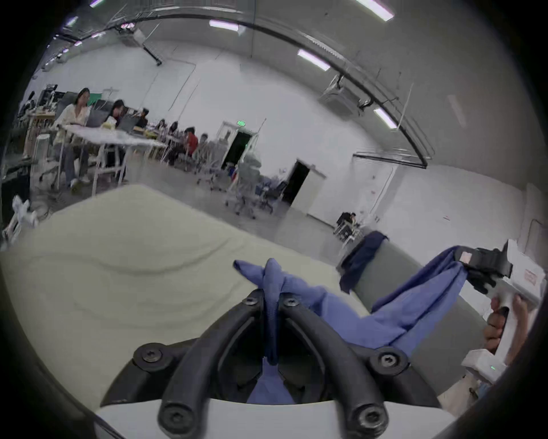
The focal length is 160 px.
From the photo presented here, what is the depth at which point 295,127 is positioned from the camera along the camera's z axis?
249.96 inches

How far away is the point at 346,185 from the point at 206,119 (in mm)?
7206

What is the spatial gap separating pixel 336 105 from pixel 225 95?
4.887 metres

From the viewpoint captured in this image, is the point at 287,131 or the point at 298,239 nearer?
the point at 298,239

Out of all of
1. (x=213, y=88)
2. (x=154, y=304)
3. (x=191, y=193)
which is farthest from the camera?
(x=213, y=88)

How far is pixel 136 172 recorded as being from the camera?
2.379 m

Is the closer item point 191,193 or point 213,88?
point 191,193

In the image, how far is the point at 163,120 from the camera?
14.556 feet

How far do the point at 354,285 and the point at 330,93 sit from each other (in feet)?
12.858

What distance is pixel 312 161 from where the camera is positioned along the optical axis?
6977 millimetres

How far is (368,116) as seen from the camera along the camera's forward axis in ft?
17.463

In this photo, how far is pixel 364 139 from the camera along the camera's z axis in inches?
267.00

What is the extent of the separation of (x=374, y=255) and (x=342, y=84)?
3.745 m

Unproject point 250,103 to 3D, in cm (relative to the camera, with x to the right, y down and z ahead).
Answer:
(-101.4, -495.4, 569.4)

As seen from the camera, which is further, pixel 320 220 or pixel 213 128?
pixel 320 220

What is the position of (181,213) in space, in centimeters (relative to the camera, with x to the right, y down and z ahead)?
(-63.6, -4.4, 100.7)

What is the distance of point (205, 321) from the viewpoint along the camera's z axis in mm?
445

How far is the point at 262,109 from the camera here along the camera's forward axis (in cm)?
587.2

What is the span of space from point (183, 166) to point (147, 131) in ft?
5.392

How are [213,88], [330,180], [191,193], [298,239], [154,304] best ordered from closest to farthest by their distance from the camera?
1. [154,304]
2. [191,193]
3. [298,239]
4. [213,88]
5. [330,180]

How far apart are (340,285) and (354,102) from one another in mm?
3828

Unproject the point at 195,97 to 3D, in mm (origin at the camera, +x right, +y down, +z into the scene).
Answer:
(-3403, -5304, 5172)

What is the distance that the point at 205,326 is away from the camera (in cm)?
42.8
